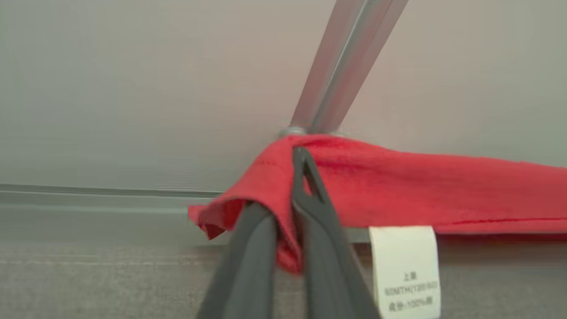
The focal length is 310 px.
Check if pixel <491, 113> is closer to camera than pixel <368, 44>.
No.

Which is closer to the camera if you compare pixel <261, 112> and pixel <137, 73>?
Measured from the camera, the closer of pixel <261, 112> and pixel <137, 73> is pixel <137, 73>.

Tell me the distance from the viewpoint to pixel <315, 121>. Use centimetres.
By my estimate, pixel <315, 121> is 40.4cm from the camera.

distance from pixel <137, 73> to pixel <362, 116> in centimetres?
Pixel <137, 73> and pixel <362, 116> sit about 28.0cm from each other.

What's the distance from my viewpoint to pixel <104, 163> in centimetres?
By my estimate, pixel <104, 163> is 37.2cm from the camera.

